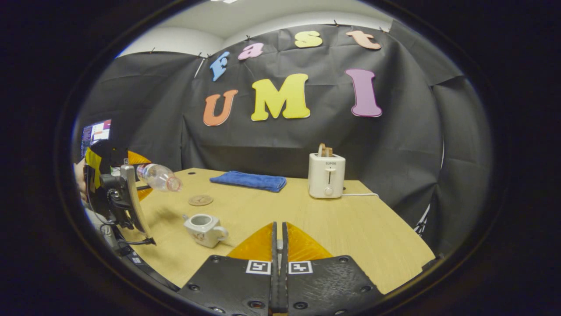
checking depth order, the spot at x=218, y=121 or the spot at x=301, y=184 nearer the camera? spot at x=301, y=184
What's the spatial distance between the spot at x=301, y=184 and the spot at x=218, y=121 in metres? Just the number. 0.738
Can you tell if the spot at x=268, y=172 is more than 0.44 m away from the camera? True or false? True.
